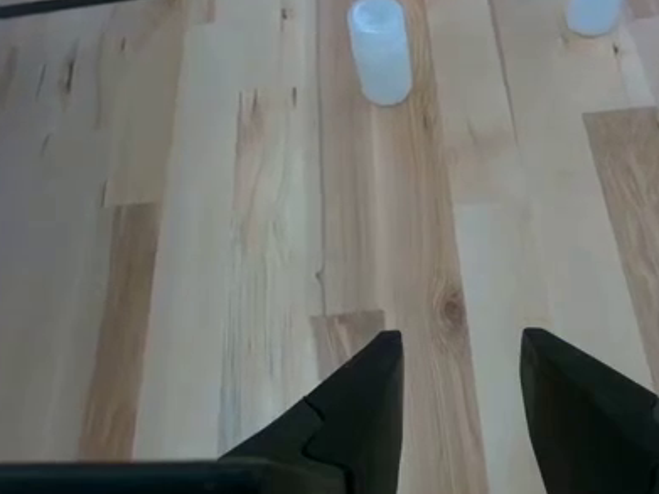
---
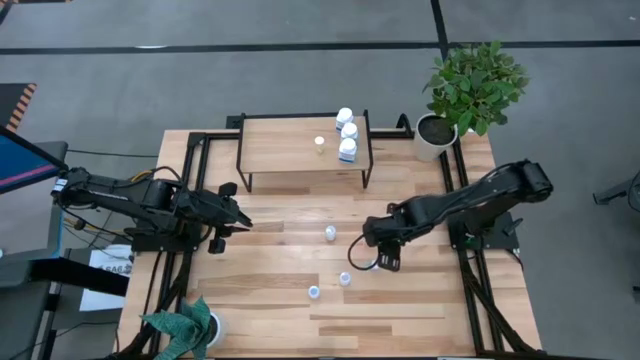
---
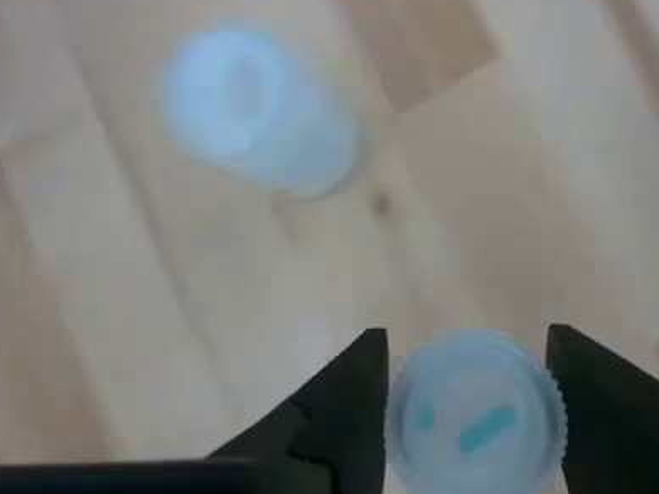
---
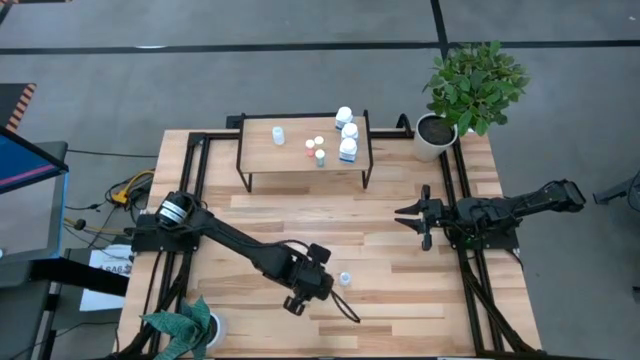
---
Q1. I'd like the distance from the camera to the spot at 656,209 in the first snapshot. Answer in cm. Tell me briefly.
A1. That's 28.7 cm.

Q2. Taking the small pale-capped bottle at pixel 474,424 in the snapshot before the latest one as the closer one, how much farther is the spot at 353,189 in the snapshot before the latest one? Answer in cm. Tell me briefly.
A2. Around 9.1 cm, I think.

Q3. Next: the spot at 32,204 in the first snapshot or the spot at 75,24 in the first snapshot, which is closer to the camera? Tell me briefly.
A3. The spot at 32,204 in the first snapshot sits closer.

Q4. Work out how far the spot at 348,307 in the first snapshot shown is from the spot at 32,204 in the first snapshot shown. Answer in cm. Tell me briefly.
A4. That's roughly 21.6 cm.

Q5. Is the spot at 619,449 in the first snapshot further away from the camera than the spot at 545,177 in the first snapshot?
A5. nope

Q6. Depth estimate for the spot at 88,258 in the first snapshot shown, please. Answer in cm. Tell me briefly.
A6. Approximately 34.6 cm.

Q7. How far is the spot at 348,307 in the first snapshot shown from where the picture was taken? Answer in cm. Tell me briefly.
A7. Somewhere near 29.9 cm.

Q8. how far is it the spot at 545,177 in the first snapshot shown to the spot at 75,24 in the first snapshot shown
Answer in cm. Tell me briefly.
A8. Around 36.5 cm.

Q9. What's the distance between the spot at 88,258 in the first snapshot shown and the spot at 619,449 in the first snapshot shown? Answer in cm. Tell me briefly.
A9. roughly 33.5 cm

